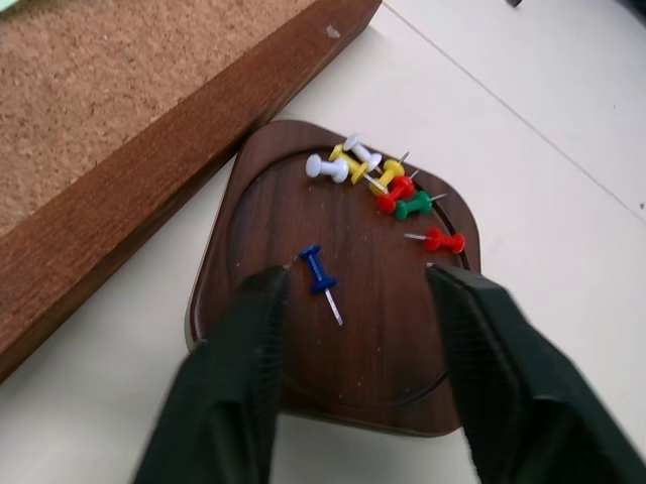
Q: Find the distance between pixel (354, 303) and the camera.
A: 12.1 cm
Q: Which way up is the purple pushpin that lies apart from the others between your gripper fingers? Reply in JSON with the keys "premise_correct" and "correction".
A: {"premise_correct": false, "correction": "The pushpin lying apart between the gripper fingers is blue, not purple, and it is lying on its side."}
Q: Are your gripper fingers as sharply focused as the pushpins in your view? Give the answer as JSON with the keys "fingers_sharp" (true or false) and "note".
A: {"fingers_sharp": false, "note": "The dark gripper fingers look blurry, while the pushpins are clearer."}
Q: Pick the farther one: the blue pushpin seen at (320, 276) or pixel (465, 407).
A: the blue pushpin seen at (320, 276)
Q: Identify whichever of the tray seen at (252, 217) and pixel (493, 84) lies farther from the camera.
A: pixel (493, 84)
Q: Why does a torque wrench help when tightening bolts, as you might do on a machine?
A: It lets you tighten each bolt to a set torque, so it is neither too loose nor overtightened.
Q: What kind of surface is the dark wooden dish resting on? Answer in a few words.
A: A plain white surface
